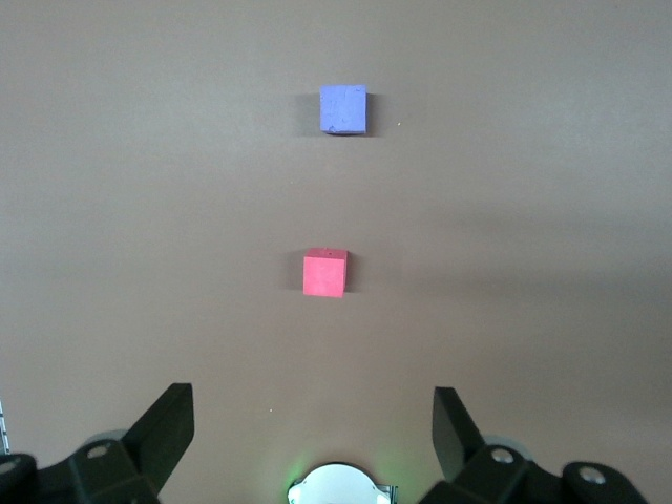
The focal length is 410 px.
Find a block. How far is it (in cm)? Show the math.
Pixel: (341, 102)
Opposite edges: (343, 85), (343, 133)
Apparent size = 133 - 85 = 48 px
Actual size ≈ 6.2 cm
Distance = focal length × actual size / apparent size = 410 × 6.2 / 48 = 53.0 cm
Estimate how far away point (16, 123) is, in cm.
64.5
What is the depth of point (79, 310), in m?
0.715
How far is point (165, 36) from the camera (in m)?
0.597
